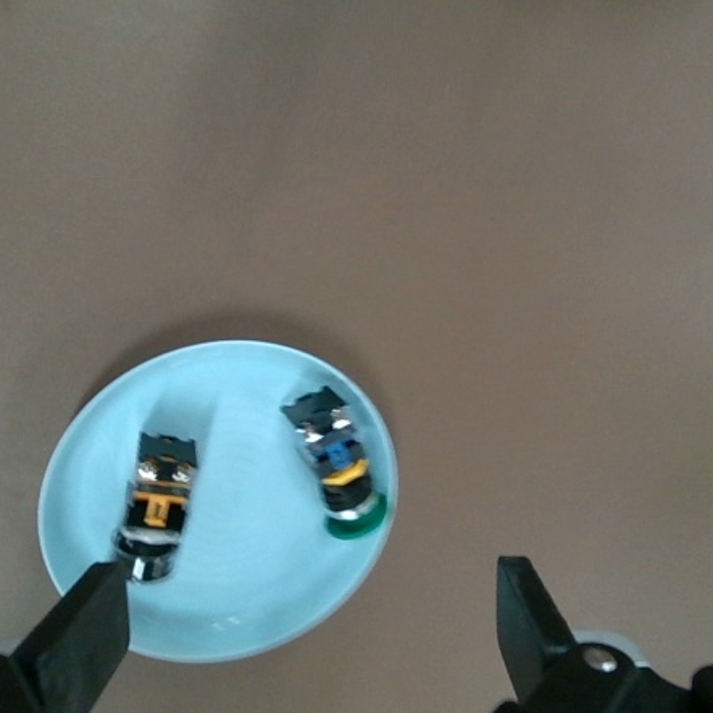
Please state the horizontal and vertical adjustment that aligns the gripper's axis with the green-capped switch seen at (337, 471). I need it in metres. right by 0.001, down by 0.024
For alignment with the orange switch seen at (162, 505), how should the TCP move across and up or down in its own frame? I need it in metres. left by 0.084, down by 0.033
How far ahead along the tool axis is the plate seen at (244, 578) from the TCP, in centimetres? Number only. 19.2
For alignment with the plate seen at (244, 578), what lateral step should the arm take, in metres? left by 0.055
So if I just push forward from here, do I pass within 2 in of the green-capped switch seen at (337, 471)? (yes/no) Yes.
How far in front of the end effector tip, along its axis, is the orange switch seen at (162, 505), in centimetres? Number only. 13.6
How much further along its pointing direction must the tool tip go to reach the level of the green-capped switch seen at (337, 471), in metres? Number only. 0.162
